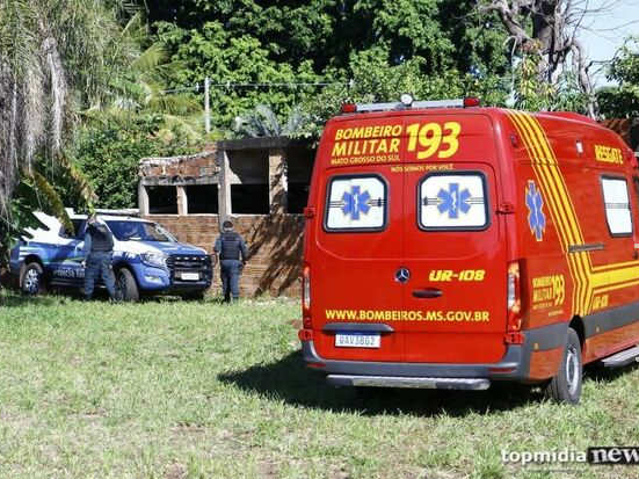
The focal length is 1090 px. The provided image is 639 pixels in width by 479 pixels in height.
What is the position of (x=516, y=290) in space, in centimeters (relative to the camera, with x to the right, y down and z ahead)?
(161, 42, 893)

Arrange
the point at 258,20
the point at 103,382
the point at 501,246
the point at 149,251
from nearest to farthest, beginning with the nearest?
the point at 501,246, the point at 103,382, the point at 149,251, the point at 258,20

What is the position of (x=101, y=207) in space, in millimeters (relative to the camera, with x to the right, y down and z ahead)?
(-5458, -813, 27271)

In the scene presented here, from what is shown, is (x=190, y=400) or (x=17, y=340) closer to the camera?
(x=190, y=400)

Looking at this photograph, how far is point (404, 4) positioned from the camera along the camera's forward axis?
35.5 metres

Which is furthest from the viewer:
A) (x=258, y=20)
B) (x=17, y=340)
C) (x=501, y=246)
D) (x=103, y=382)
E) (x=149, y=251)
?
(x=258, y=20)

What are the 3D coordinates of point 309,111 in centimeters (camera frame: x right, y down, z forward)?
(-21, -259, 2216)

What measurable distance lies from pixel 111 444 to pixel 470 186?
3.61m

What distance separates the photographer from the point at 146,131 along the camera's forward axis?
28.7 m

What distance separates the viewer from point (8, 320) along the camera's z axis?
16.7 meters

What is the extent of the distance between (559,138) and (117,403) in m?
4.82

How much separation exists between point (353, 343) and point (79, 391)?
3073 mm

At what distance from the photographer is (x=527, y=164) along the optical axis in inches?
366

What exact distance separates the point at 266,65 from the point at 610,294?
2787 cm

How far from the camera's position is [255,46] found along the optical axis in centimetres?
3743

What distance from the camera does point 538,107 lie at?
804 inches

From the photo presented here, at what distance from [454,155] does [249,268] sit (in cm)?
1419

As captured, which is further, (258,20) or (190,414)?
(258,20)

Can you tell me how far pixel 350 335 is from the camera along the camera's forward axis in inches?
377

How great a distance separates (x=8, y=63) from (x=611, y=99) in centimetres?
1163

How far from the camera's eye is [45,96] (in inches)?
648

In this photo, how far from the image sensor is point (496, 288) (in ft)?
29.4

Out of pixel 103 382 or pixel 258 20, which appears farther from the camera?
pixel 258 20
